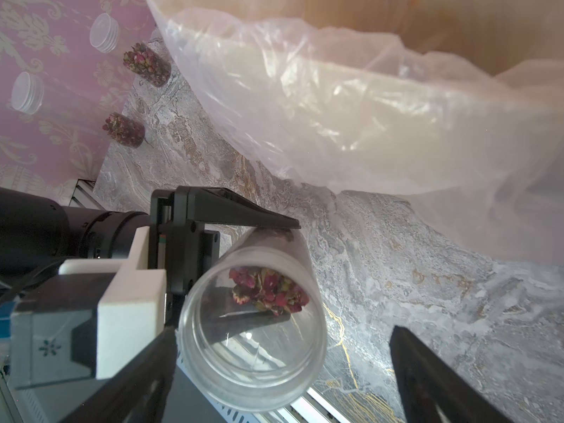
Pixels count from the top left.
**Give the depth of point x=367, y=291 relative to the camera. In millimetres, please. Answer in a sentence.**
It's 306mm away.

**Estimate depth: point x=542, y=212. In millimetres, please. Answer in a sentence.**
It's 68mm away.

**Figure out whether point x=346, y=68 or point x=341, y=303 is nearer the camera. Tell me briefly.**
Looks like point x=346, y=68.

